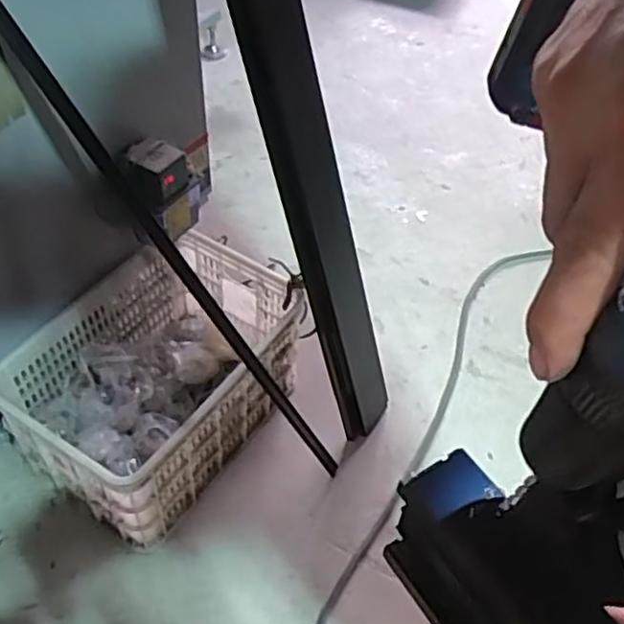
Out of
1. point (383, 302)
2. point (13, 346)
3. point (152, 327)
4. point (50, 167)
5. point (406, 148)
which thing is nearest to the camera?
point (50, 167)

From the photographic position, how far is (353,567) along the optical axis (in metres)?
1.276

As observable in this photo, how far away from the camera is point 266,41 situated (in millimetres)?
1087

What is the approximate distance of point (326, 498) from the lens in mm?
1380

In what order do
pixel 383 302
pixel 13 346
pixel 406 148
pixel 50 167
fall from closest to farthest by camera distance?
pixel 50 167
pixel 13 346
pixel 383 302
pixel 406 148

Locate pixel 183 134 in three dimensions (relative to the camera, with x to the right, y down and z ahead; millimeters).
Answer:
(-292, -405, 1530)

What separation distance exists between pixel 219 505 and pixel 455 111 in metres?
1.576

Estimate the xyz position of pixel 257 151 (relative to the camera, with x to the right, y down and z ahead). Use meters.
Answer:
(-0.175, -0.514, 2.149)

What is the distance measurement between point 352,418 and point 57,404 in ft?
1.988

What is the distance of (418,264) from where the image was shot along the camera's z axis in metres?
1.836

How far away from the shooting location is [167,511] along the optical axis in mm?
1262

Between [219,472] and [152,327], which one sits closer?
[219,472]

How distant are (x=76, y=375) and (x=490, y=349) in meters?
0.950

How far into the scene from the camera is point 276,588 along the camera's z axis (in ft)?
4.089

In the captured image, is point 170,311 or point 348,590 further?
point 170,311

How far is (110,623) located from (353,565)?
44.0cm

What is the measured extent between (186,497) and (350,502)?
327 millimetres

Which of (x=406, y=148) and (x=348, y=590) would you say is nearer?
(x=348, y=590)

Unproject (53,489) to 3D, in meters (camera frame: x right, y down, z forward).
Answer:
(-0.513, 0.351, 1.364)

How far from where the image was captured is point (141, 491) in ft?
3.730

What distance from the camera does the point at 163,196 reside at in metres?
1.263

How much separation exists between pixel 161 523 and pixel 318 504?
12.20 inches

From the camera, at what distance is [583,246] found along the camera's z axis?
0.667 feet
